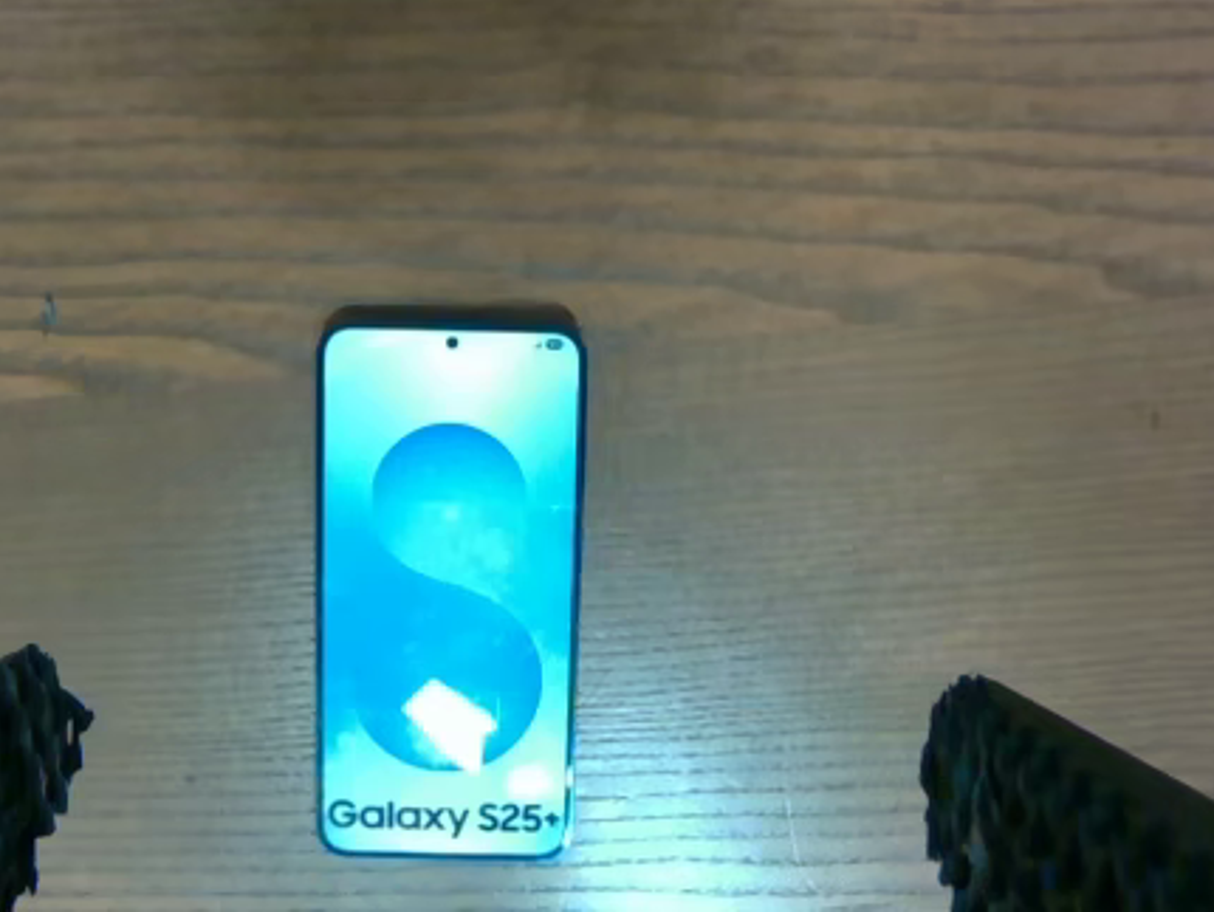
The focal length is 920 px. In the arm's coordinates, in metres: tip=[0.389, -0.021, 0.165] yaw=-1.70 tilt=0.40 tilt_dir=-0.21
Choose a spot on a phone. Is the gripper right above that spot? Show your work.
Phone: at (450, 385)
Where the gripper would land: (473, 490)
Offset right in the picture ≈ -0.007 m
Offset up in the picture ≈ 0.029 m
Picture right, in the arm's axes = (cos(yaw), sin(yaw)) = (cos(-1.70), sin(-1.70)) = (-0.129, -0.992)
Picture up, in the arm's axes = (-sin(yaw), cos(yaw)) = (0.992, -0.129)
Move = offset right × picture right + offset up × picture up = -0.007 × (-0.129, -0.992) + 0.029 × (0.992, -0.129) = (0.030, 0.003) m
Target = tip + move = (0.389, -0.021) + (0.030, 0.003) = (0.419, -0.018) m
Distance to move = √(0.030² + 0.003²) = 0.030 m
Lined up (within 0.02 m)? 0.030 ≥ 0.02, so no
